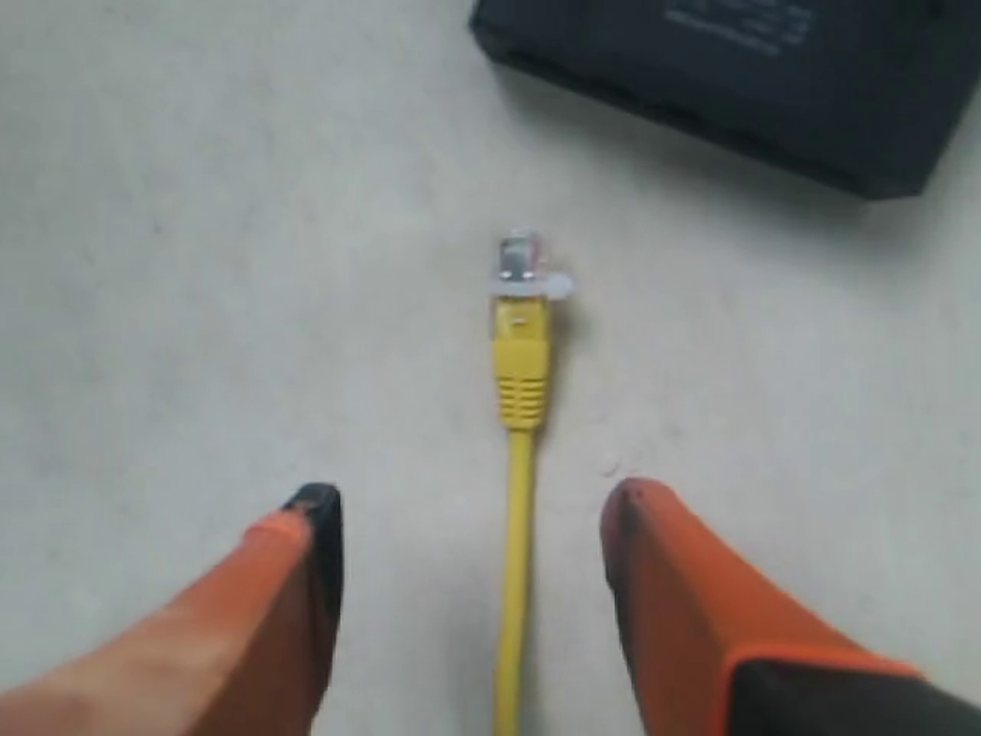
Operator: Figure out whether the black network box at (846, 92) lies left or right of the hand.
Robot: right
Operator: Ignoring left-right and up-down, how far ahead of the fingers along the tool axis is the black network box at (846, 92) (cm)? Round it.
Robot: approximately 3 centimeters
